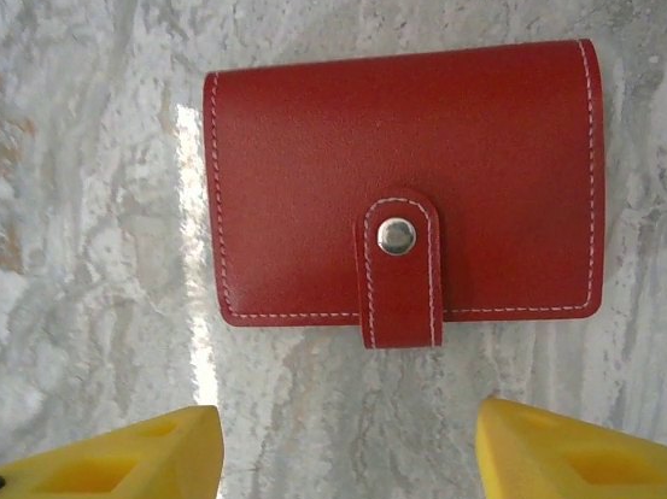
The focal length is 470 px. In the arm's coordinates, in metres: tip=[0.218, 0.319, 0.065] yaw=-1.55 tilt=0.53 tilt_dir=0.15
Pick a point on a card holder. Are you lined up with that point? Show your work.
Card holder: pixel (405, 194)
Where the gripper would land: (361, 376)
Offset right in the image ≈ 0.014 m
Offset up in the image ≈ 0.051 m
Image right, in the arm's axes = (cos(yaw), sin(yaw)) = (cos(-1.55), sin(-1.55)) = (0.021, -1.000)
Image up, in the arm's axes = (-sin(yaw), cos(yaw)) = (1.000, 0.021)
Move = offset right × image right + offset up × image up = 0.014 × (0.021, -1.000) + 0.051 × (1.000, 0.021) = (0.051, -0.013) m
Goal = tip + move = (0.218, 0.319) + (0.051, -0.013) = (0.269, 0.306) m
Distance to move = √(0.051² + (-0.013)²) = 0.053 m
Lined up (within 0.02 m)? 0.053 ≥ 0.02, so no
